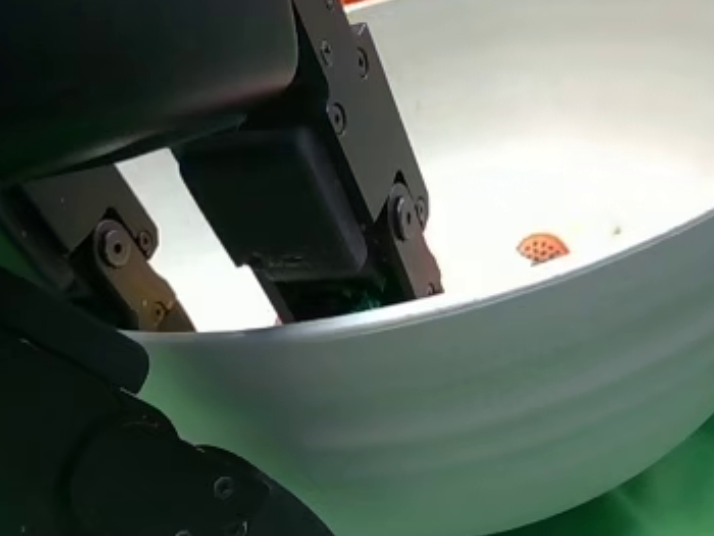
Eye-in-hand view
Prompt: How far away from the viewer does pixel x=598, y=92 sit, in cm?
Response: 24.5 cm.

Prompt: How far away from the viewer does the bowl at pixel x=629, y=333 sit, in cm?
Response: 11.6 cm.

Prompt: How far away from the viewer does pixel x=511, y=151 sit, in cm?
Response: 26.0 cm.

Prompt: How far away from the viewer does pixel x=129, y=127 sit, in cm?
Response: 7.3 cm.

